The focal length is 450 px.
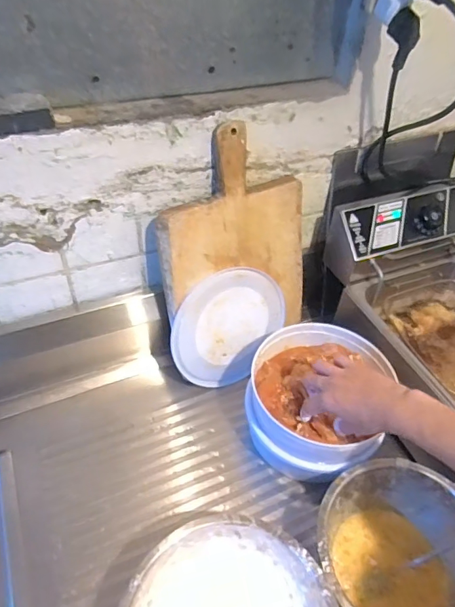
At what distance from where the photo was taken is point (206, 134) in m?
0.611

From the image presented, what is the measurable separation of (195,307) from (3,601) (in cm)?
44.9

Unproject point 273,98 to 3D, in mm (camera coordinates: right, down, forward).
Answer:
(63, -283, 625)

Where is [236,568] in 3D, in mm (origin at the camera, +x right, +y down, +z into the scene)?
(12, 369, 629)

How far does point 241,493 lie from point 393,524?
21.7 centimetres

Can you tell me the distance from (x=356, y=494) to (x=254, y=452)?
16.4 cm

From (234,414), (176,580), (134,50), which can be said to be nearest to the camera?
(134,50)

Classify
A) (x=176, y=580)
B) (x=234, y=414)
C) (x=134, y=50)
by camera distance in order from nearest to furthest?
(x=134, y=50) → (x=176, y=580) → (x=234, y=414)

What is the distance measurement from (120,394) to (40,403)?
132mm

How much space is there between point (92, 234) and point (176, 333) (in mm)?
194

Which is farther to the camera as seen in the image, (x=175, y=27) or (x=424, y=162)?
(x=424, y=162)

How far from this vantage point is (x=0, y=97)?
0.512 metres

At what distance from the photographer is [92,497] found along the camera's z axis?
65.5cm

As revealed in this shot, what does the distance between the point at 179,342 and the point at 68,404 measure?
0.746 feet

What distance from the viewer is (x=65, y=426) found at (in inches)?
28.95

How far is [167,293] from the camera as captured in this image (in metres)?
0.686

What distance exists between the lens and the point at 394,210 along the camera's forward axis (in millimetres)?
768

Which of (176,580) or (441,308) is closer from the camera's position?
(176,580)

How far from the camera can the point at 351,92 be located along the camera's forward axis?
665 millimetres

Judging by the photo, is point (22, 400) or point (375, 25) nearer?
point (375, 25)

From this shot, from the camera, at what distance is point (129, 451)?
2.318ft

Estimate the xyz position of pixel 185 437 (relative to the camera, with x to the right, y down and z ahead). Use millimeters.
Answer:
(-67, 217, 730)

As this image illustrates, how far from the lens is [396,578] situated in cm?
58.1
